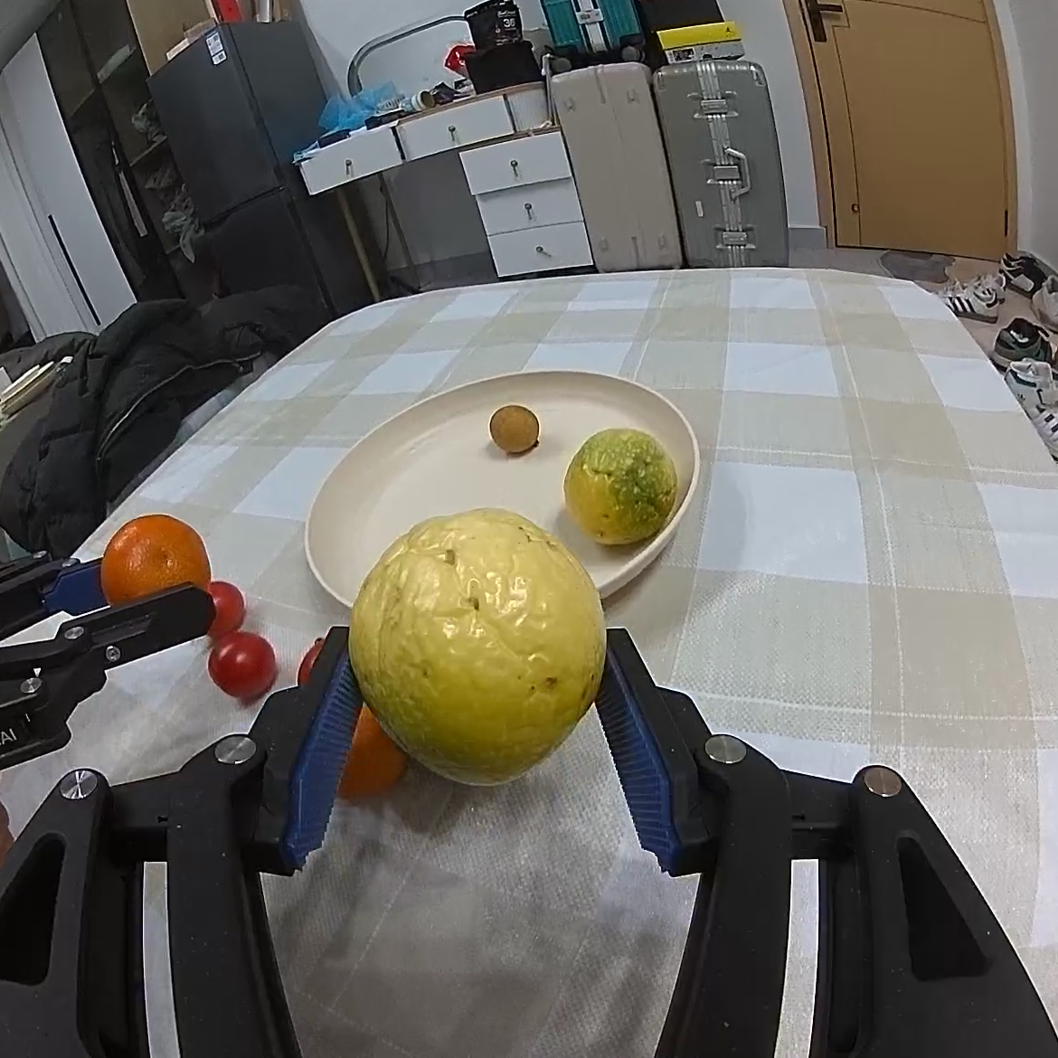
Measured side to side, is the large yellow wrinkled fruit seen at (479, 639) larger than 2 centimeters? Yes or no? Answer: Yes
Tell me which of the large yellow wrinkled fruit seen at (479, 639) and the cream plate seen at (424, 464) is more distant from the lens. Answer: cream plate
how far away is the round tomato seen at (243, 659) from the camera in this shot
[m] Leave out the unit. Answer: 0.227
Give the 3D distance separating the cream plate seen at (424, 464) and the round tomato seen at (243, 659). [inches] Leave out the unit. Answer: 6.7
